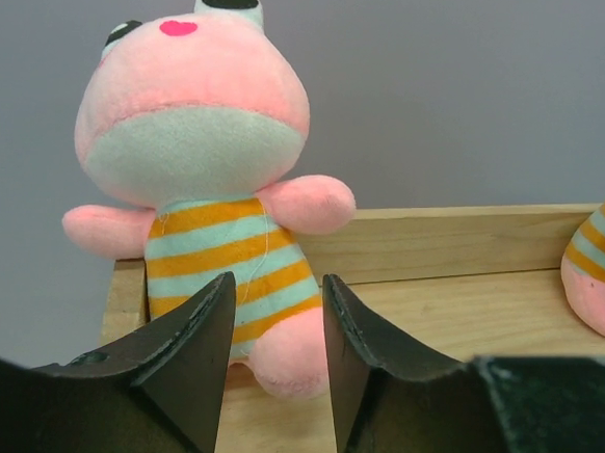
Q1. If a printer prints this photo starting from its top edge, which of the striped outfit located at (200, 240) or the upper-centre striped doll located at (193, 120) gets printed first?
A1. the upper-centre striped doll

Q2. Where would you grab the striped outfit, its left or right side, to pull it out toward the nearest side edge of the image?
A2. left

